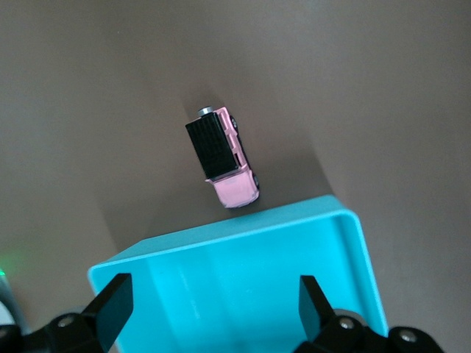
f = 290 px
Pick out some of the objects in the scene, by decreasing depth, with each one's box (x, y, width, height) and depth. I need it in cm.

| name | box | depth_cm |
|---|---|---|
| blue plastic bin | [89, 196, 299, 157] | 41.6 |
| pink toy car | [185, 107, 74, 101] | 33.7 |

